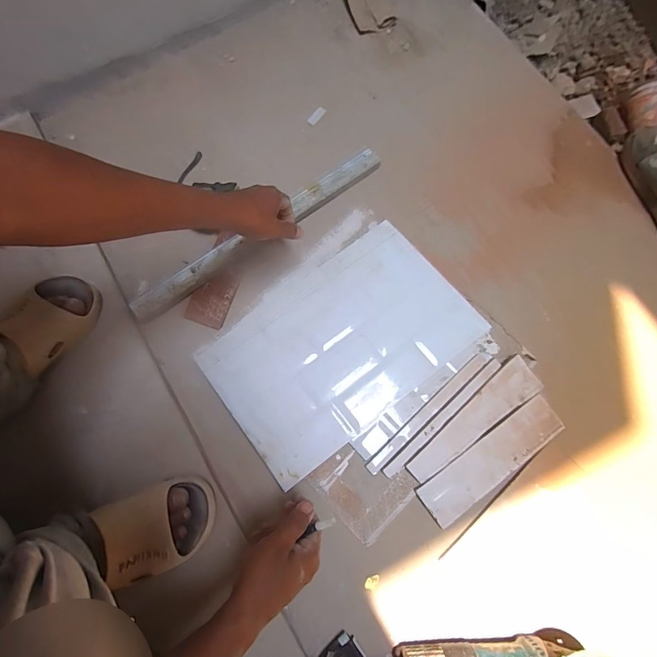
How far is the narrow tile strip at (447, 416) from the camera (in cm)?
52.9
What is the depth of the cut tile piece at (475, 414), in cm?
53.5
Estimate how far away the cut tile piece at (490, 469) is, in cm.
53.2
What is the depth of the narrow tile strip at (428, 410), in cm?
53.8
